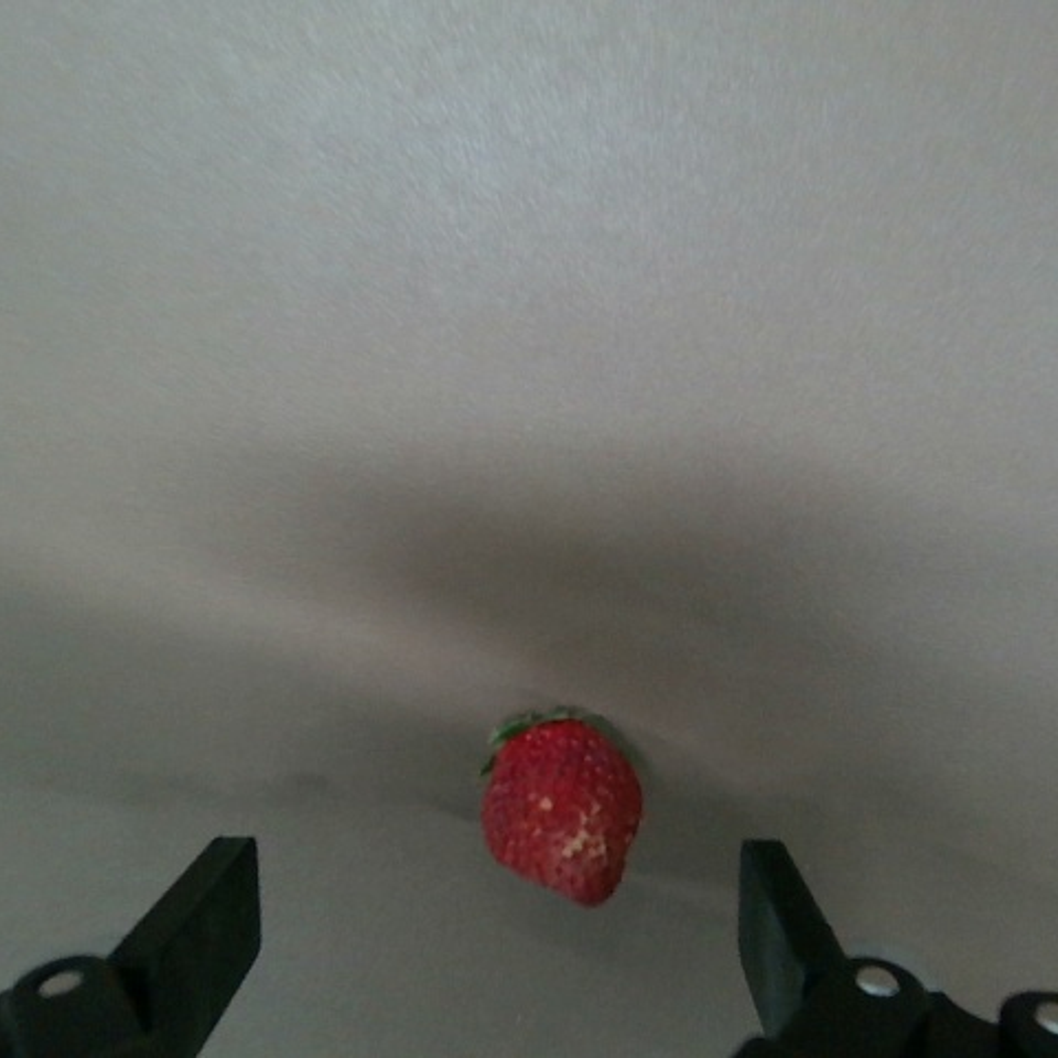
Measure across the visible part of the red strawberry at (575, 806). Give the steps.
Actual size ≈ 2.9 cm
Edges: (490, 779), (637, 826)
Size in the image = √((637 − 490)² + (826 − 779)²) = 154 px
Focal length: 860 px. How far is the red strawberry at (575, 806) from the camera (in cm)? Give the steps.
Distance from the camera = focal length × actual size / size in the image = 860 × 2.9 / 154 = 16.2 cm
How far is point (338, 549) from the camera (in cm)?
16.8
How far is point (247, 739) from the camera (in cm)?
17.8
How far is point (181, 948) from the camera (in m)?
0.121
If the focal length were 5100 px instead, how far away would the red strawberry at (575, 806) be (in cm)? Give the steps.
Distance from the camera = focal length × actual size / size in the image = 5100 × 2.9 / 154 = 96.0 cm
